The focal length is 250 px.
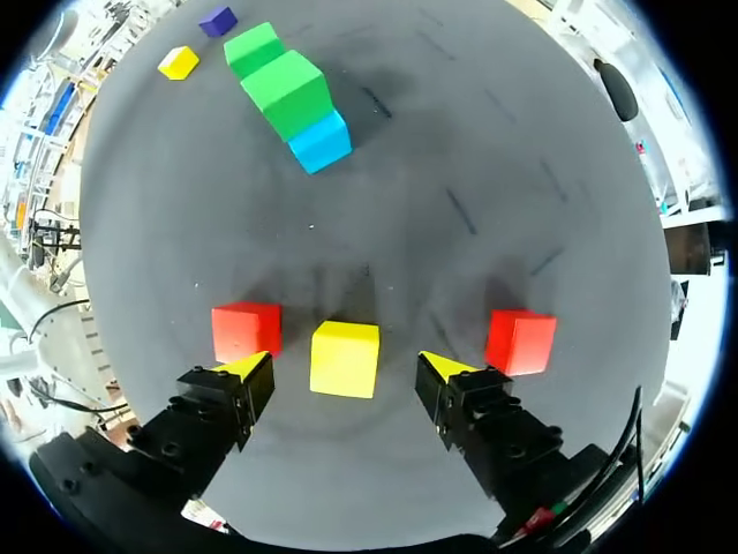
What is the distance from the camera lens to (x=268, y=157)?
14.0 cm

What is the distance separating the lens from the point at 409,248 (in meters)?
0.13

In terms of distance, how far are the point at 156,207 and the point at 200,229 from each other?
2.51 inches

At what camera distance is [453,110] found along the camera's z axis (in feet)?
0.42

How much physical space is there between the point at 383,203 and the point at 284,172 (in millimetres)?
64

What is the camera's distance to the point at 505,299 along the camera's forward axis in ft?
0.41

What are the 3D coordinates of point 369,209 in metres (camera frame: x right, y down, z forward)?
(0.009, -0.033, 0.133)

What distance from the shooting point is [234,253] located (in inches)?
5.58

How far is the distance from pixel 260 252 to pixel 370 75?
0.14 meters

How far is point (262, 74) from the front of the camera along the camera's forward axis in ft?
0.26

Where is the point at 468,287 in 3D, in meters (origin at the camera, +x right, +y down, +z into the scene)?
(0.066, 0.011, 0.128)

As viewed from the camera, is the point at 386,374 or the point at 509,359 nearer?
the point at 509,359

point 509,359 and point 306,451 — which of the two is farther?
point 306,451

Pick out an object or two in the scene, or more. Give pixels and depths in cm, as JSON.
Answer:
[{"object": "table", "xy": [483, 172], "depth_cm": 12.6}, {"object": "yellow cube", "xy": [344, 359], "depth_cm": 10.3}]

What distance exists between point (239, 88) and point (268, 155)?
3.32 inches

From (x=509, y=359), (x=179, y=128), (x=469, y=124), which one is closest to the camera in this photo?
(x=509, y=359)

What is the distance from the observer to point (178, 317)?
14.8 cm

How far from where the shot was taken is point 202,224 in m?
0.14
